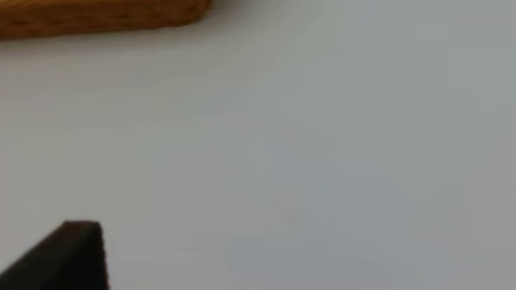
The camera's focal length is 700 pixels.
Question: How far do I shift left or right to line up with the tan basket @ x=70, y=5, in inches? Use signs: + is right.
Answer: -6.5

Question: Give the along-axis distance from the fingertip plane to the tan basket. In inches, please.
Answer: 14.6

